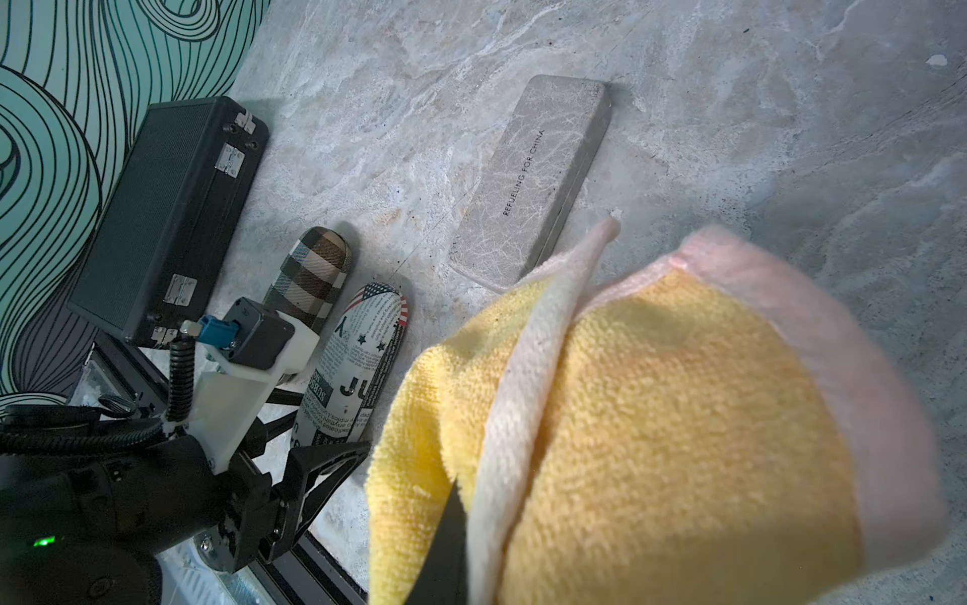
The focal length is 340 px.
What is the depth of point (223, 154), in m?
0.431
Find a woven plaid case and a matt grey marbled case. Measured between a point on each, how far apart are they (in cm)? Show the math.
Woven plaid case: at (314, 271), depth ≈ 32.7 cm
Matt grey marbled case: at (529, 183), depth ≈ 25.5 cm
Gap across the image ≈ 20.8 cm
Depth gap = 32.7 − 25.5 = 7.2 cm
Total distance = √(gap across the image² + depth gap²) = √(20.8² + 7.2²) = 22.0 cm
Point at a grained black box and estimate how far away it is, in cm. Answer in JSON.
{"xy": [167, 209], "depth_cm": 41.1}
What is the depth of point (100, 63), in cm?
48.1
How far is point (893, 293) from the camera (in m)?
0.190
